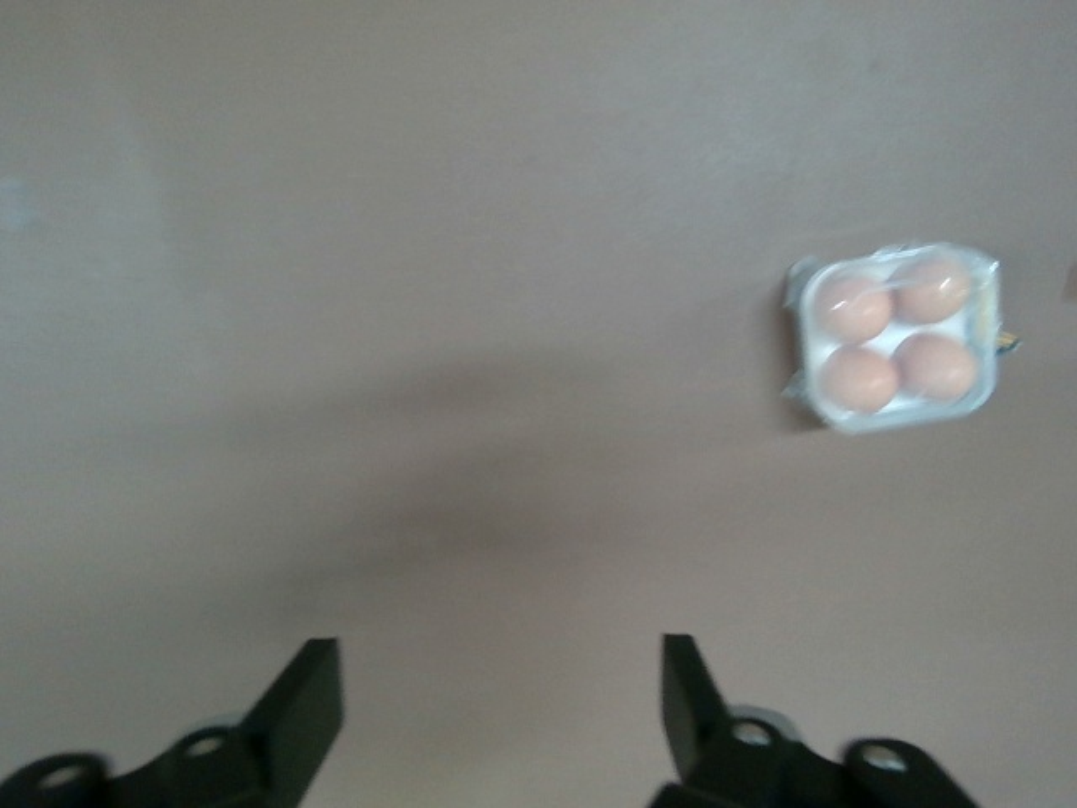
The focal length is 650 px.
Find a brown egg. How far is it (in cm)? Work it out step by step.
Pixel: (854, 307)
Edge pixels: (854, 276), (854, 342)
Size in pixels = 342 − 276 = 66 px
Physical size ≈ 3.8 cm
Depth = focal length × physical size / size in pixels = 650 × 3.8 / 66 = 37.4 cm
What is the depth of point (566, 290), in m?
0.419
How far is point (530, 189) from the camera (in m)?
0.404
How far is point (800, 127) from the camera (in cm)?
39.5
